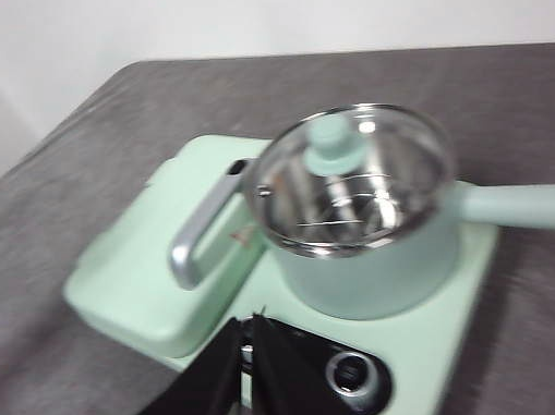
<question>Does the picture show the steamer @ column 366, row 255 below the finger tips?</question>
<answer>No.</answer>
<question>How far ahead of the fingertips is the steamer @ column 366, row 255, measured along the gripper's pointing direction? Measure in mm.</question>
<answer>The gripper's remaining advance to be level with the steamer @ column 366, row 255 is 192 millimeters.</answer>
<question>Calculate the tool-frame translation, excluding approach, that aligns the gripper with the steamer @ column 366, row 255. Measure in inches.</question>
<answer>The in-plane displacement from the gripper axis to the steamer @ column 366, row 255 amounts to 3.2 inches right and 2.8 inches down.</answer>
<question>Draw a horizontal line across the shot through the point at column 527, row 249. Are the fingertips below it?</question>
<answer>Yes.</answer>
